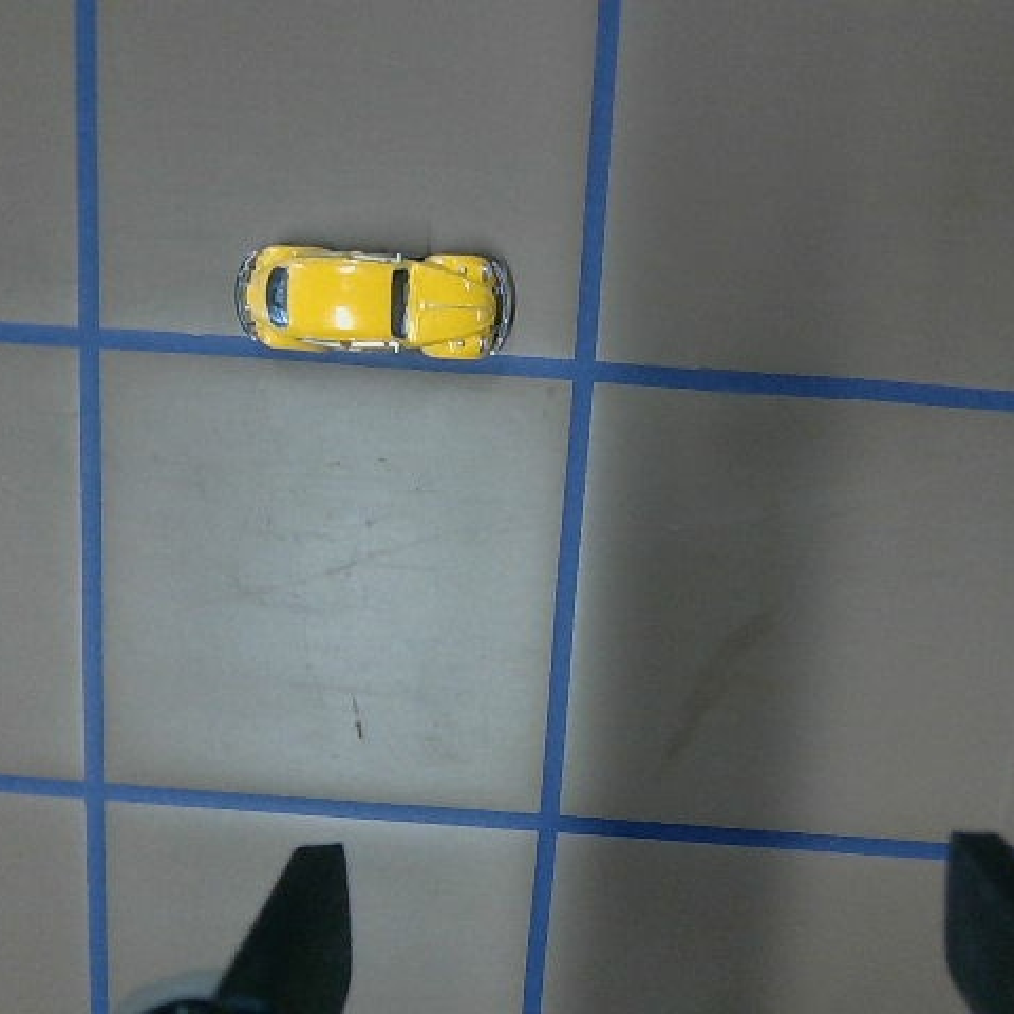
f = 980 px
Operator: Ignore everything else; how wide is the yellow beetle car, in metres?
Robot: 0.042 metres
Operator: Distance of the yellow beetle car from the lens, in metres?
Robot: 0.431 metres
Operator: How long is the yellow beetle car, measured along its longest visible side, in metres?
Robot: 0.128 metres
